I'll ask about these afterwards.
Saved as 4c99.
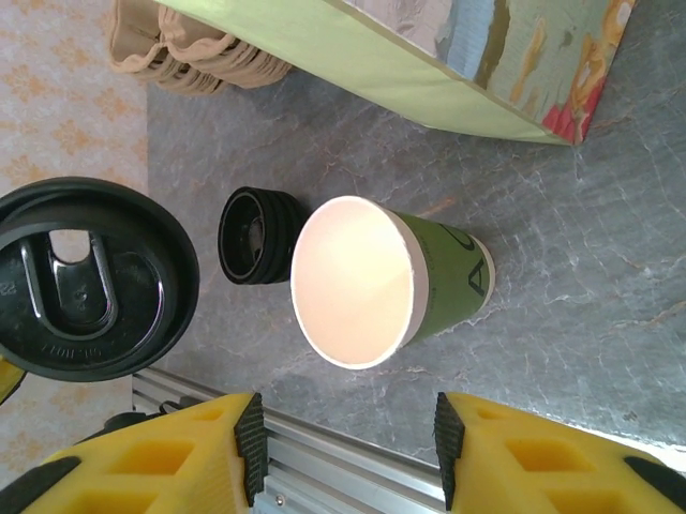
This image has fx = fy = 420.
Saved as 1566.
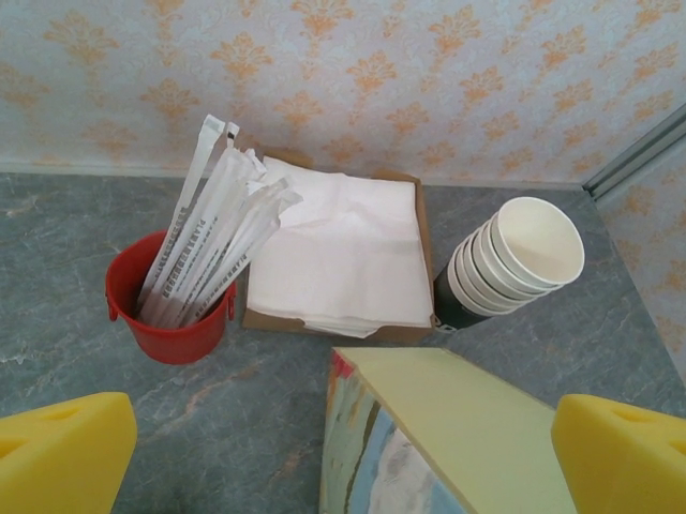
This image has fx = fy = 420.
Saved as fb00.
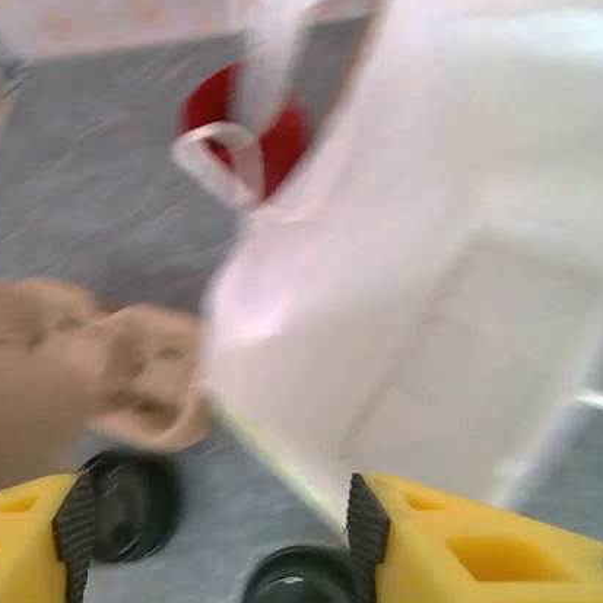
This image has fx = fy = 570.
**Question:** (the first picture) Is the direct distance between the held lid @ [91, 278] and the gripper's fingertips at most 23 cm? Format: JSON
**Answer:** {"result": true}

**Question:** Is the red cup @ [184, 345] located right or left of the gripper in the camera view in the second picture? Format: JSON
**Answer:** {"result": "left"}

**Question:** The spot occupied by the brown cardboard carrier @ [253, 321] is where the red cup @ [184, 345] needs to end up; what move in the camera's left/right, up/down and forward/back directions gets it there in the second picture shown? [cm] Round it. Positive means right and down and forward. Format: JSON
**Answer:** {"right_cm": 5, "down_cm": -1, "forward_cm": 6}

